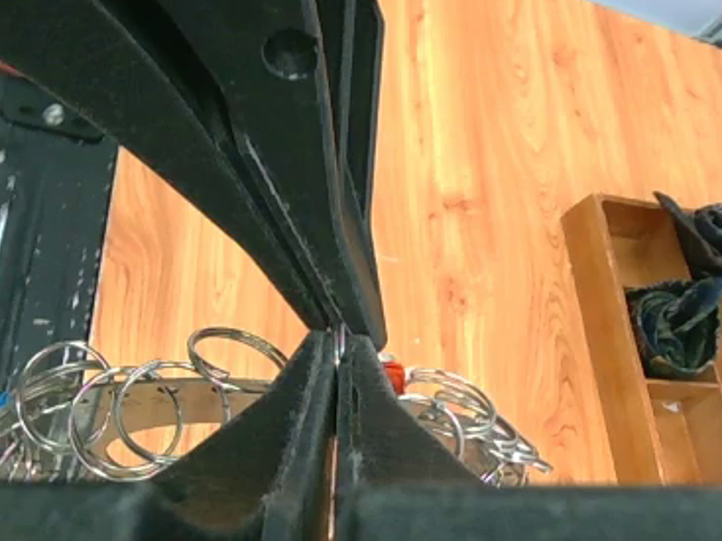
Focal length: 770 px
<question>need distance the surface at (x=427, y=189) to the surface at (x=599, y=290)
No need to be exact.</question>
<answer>17 cm</answer>
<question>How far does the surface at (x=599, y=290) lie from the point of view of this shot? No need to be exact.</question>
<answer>65 cm</answer>
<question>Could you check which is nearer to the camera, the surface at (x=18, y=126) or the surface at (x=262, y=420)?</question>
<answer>the surface at (x=262, y=420)</answer>
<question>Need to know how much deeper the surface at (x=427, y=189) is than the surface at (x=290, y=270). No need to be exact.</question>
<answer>51 cm</answer>
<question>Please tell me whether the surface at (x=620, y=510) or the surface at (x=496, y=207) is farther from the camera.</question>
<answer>the surface at (x=496, y=207)</answer>
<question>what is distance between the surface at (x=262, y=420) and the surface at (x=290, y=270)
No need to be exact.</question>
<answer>5 cm</answer>
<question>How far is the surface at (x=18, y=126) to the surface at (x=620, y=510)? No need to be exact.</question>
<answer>56 cm</answer>
